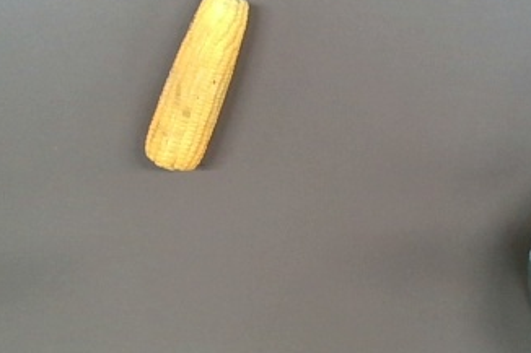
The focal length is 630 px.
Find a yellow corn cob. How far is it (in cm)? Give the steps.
Location: (204, 64)
Endpoints: (170, 71), (226, 91)
Span in the image = √((226 - 170)² + (91 - 71)²) = 59 px
Physical span ≈ 4.8 cm
Depth = focal length × physical span / span in the image = 630 × 4.8 / 59 = 51.3 cm
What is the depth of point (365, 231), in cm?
59.1
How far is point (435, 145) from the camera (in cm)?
57.6
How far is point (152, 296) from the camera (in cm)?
59.9
